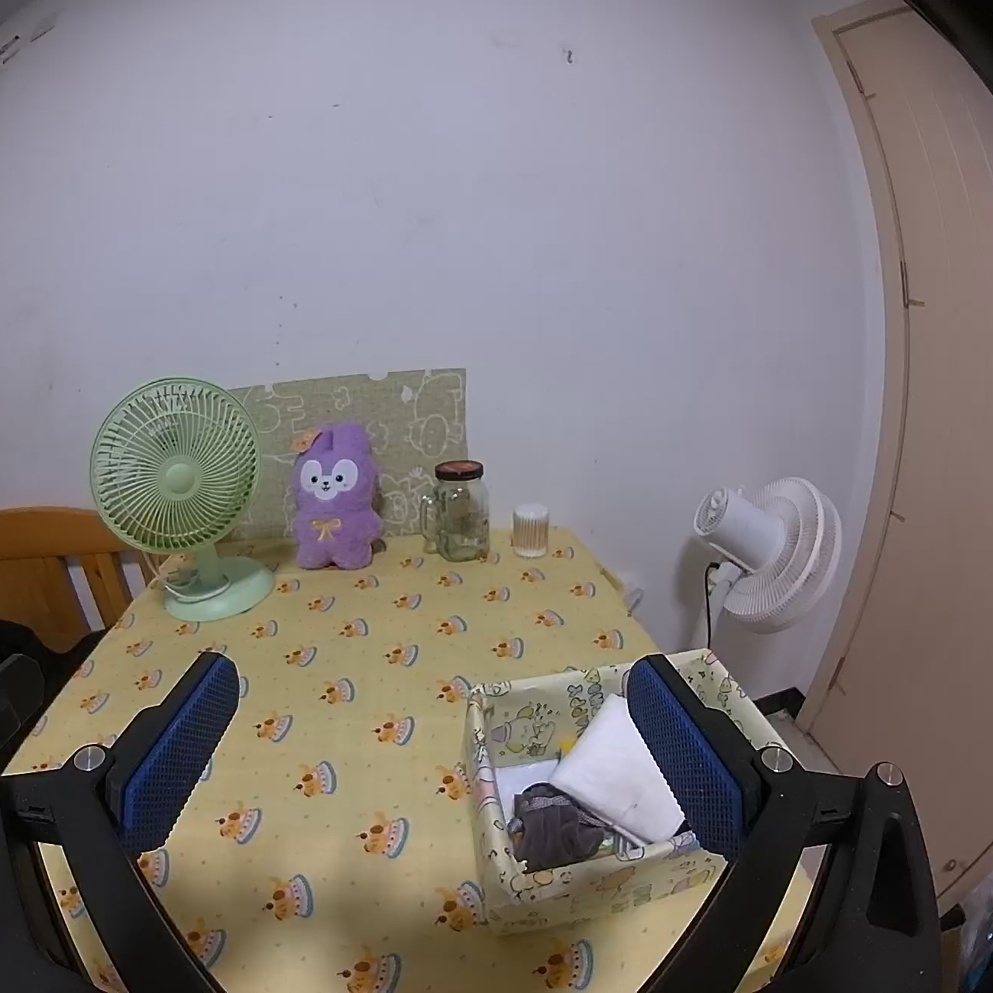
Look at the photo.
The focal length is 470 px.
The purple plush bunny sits 0.68 meters from the camera.
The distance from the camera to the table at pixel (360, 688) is 0.45 meters.
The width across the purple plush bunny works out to 0.13 meters.
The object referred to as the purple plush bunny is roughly 0.22 meters long.
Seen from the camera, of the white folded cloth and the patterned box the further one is the white folded cloth.
